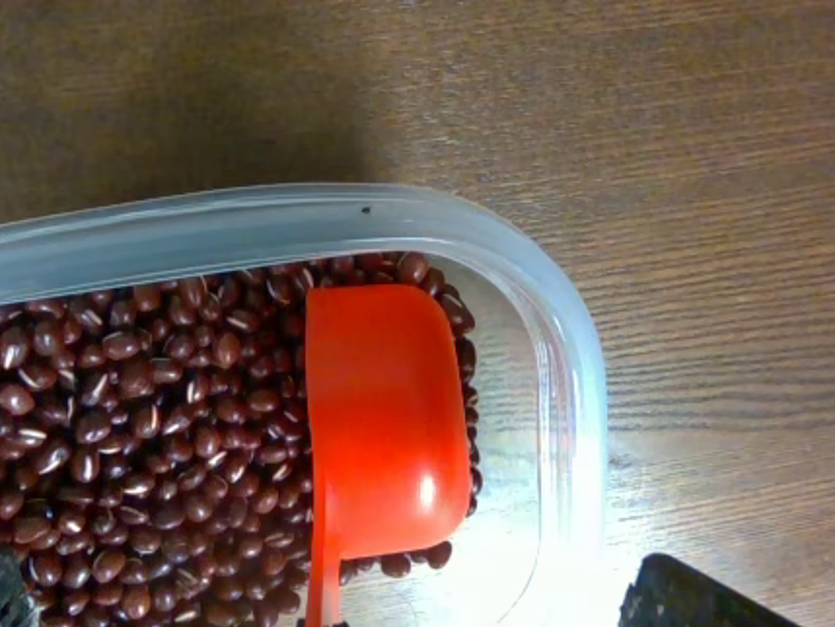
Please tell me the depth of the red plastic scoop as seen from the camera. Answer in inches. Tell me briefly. Around 4.8 inches.
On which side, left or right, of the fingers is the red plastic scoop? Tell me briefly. Right, that's it.
